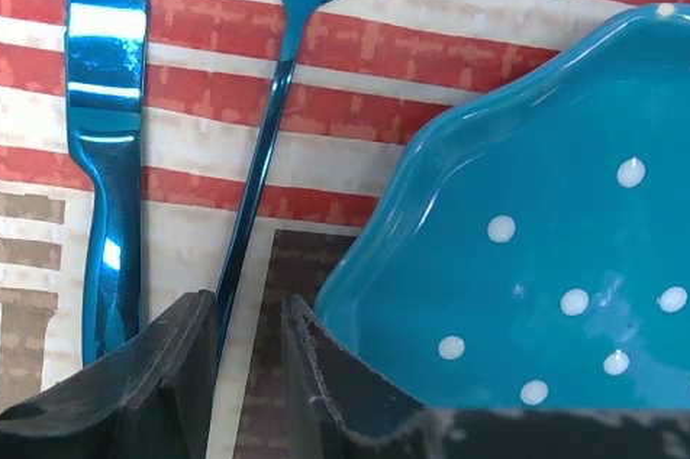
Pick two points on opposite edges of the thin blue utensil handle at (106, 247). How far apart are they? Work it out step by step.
Actual size ≈ 1.5 cm
Endpoints: (87, 249), (141, 246)
Size in the image = √((141 − 87)² + (249 − 246)²) = 54 px
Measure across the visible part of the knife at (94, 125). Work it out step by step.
Actual size ≈ 1.9 cm
Endpoints: (67, 125), (141, 126)
Size in the image = √((141 − 67)² + (126 − 125)²) = 74 px
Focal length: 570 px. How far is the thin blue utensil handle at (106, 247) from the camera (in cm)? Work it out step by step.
Depth = focal length × actual size ÷ size in the image = 570 × 1.5 ÷ 54 = 15.8 cm
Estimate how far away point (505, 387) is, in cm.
16.9
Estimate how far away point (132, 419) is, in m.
0.070
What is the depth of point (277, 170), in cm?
15.3
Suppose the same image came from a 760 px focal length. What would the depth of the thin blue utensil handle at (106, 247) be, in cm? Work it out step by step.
Depth = focal length × actual size ÷ size in the image = 760 × 1.5 ÷ 54 = 21.1 cm
